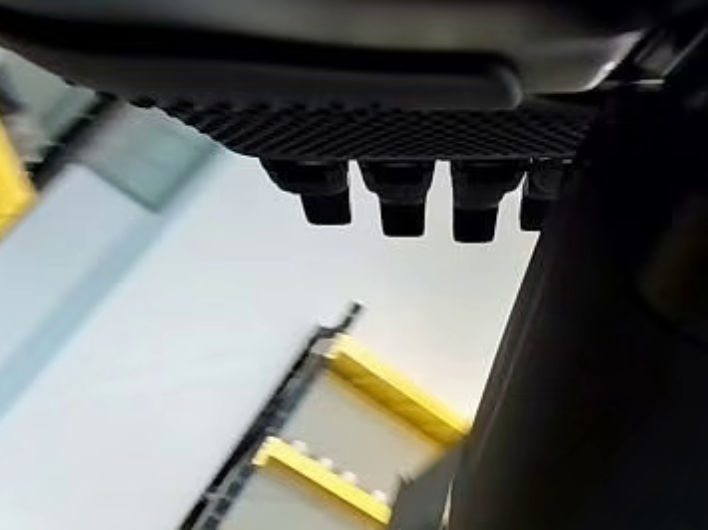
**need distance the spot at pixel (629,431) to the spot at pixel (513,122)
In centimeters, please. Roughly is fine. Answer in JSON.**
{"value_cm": 4}

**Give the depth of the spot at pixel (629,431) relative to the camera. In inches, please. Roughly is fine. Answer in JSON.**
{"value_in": 2}

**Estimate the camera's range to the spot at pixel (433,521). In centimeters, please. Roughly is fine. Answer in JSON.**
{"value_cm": 21}

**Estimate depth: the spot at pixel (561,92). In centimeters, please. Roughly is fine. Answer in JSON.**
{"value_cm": 6}

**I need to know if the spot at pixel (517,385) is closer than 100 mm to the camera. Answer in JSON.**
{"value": true}

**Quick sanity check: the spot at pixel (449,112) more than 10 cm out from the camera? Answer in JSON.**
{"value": false}

